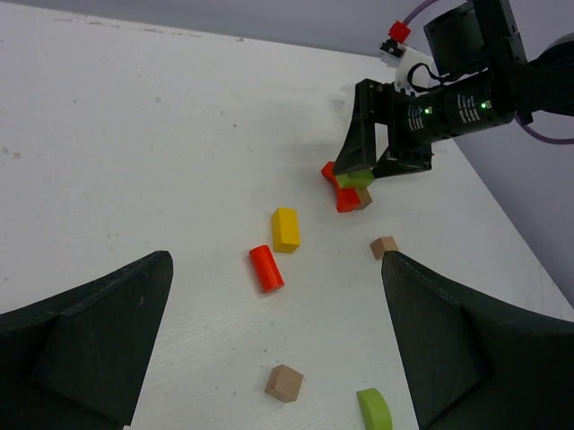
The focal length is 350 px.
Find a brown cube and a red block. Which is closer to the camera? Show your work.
Brown cube: pixel (283, 384), depth ~ 33.0 cm
Red block: pixel (347, 197), depth ~ 51.5 cm
Depths: 33.0 < 51.5
Closer to the camera: brown cube
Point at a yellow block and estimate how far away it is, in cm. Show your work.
Pixel: (283, 219)
Edge pixels: (284, 207), (287, 252)
Apparent span = sqrt((287 - 284)**2 + (252 - 207)**2) = 45 px
Real span ~ 5.7 cm
Distance from the camera = focal length * real span / apparent span = 350 * 5.7 / 45 = 44.3 cm
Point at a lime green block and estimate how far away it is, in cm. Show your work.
Pixel: (375, 412)
Edge pixels: (362, 413), (388, 407)
Apparent span = sqrt((388 - 362)**2 + (413 - 407)**2) = 27 px
Real span ~ 2.9 cm
Distance from the camera = focal length * real span / apparent span = 350 * 2.9 / 27 = 37.6 cm
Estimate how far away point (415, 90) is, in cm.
42.5
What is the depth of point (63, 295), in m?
0.095
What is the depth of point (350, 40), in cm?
87.8
